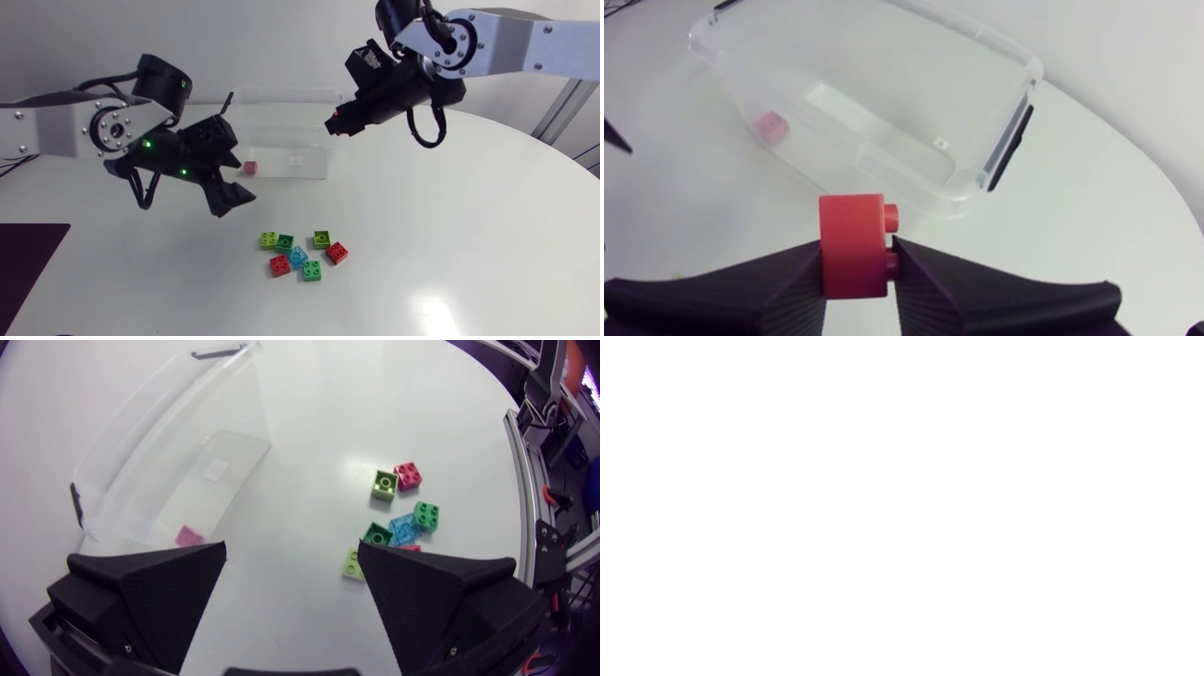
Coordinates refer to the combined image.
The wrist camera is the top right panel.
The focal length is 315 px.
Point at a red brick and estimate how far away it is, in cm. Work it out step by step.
Pixel: (855, 247)
Opposite edges: (819, 247), (886, 245)
Apparent size = sqrt((886 - 819)^2 + (247 - 245)^2) = 67 px
Physical size ≈ 2.1 cm
Distance from the camera = focal length * physical size / apparent size = 315 * 2.1 / 67 = 9.9 cm
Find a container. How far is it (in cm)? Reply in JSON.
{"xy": [866, 83], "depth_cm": 39.6}
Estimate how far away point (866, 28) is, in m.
0.34
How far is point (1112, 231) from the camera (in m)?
0.34
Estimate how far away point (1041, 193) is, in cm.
37.0
